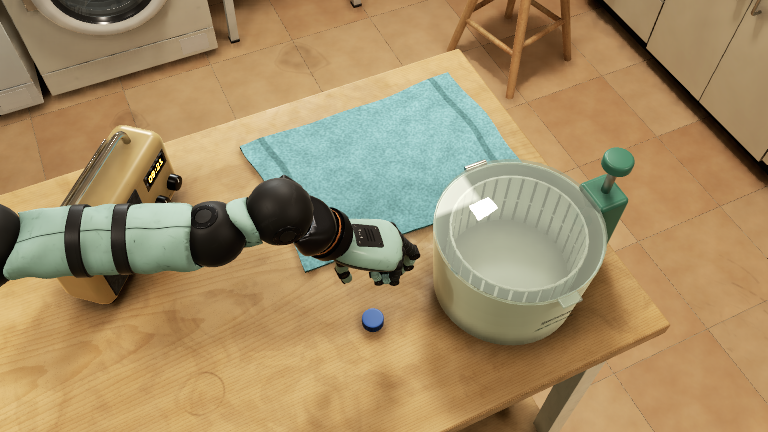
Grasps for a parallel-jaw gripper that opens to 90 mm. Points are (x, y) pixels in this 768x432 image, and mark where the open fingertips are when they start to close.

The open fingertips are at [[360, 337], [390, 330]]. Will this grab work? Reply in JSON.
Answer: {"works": false, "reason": "slips"}

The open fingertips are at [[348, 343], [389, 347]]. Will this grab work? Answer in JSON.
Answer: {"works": false, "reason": "misses"}

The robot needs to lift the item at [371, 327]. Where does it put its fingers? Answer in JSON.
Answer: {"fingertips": [[355, 321], [390, 321]]}

